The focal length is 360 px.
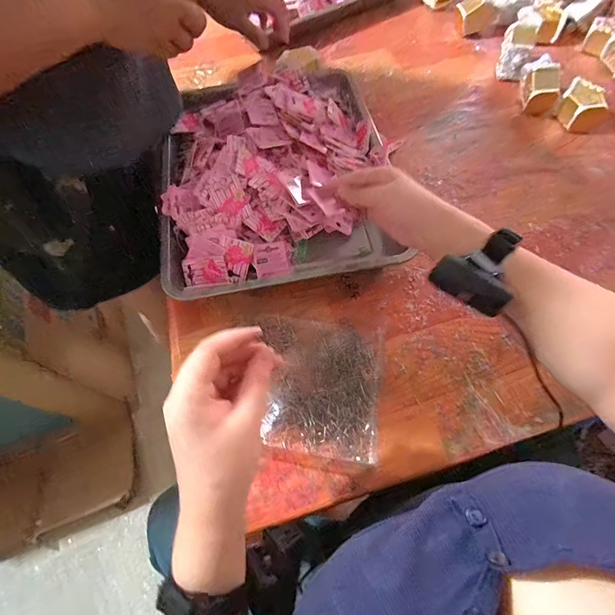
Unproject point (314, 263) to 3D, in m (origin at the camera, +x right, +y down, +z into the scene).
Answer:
(0.010, -0.062, 0.519)

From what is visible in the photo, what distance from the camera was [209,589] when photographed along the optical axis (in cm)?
24.3

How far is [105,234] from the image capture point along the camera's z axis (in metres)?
0.530

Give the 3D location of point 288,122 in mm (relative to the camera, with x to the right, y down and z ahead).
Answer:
(-30, -292, 575)

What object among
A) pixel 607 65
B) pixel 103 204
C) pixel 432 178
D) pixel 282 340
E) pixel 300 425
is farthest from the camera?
pixel 607 65

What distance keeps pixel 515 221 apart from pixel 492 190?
0.066 m

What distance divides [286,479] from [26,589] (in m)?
1.063

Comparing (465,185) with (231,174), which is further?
(465,185)

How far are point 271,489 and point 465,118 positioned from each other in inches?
27.06

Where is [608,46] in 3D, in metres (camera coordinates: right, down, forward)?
(0.548, -0.475, 0.664)

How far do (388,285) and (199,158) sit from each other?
333mm

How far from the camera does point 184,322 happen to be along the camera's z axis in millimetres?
498

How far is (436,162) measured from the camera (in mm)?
591

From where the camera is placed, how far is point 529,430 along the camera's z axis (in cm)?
40.9

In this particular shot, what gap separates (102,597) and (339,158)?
4.040ft

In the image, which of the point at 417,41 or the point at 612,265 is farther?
the point at 417,41

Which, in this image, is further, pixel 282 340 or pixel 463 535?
pixel 282 340

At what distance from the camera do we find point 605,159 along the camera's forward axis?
57.8cm

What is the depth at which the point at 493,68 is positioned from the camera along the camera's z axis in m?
0.708

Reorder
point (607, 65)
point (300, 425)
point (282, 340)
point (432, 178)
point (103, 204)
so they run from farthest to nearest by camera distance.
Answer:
point (607, 65) → point (432, 178) → point (103, 204) → point (282, 340) → point (300, 425)

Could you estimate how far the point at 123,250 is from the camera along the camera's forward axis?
1.821ft

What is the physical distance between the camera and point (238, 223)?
1.660ft

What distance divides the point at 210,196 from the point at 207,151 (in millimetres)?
84
